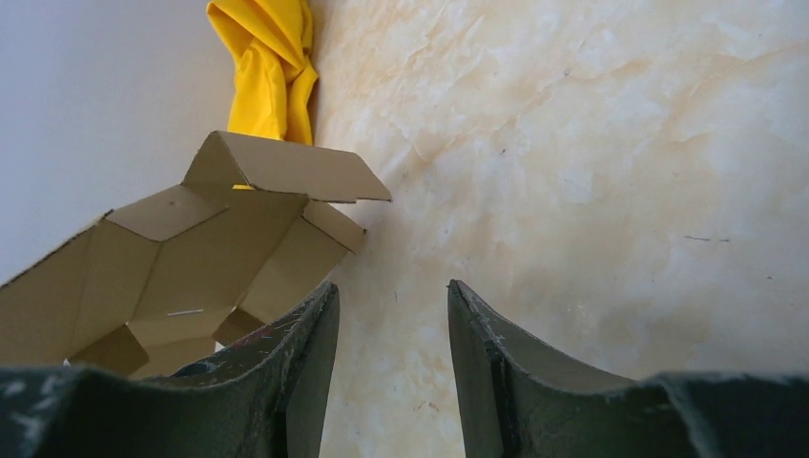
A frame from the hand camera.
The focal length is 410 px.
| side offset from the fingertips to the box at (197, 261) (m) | 0.130 to the left |
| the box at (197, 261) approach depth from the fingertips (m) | 0.076 |
